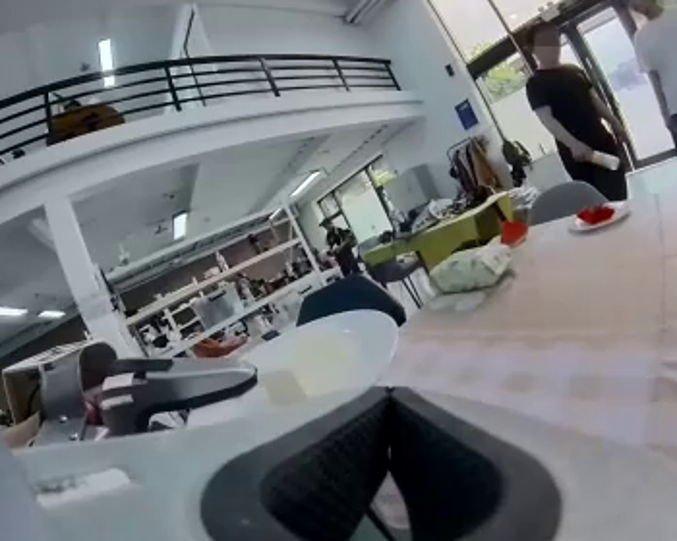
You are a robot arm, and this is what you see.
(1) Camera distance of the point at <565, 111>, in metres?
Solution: The range from the camera to the point at <565, 111> is 1.260 m.
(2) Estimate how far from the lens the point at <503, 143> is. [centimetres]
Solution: The estimated depth of the point at <503, 143> from the camera is 342.7 cm.
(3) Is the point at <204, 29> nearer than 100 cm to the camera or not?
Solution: nope
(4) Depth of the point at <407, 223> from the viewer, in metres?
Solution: The estimated depth of the point at <407, 223> from the camera is 2.040 m.
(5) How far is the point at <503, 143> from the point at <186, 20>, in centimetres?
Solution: Straight-line distance, the point at <503, 143> to the point at <186, 20>: 488.2 cm.
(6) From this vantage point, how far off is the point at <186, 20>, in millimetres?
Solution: Looking through the camera, the point at <186, 20> is about 3173 mm away.
